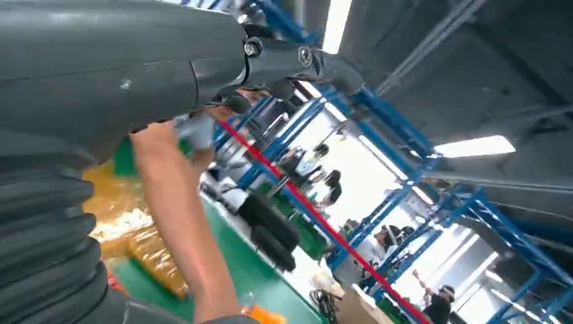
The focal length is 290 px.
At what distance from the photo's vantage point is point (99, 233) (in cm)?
43.0
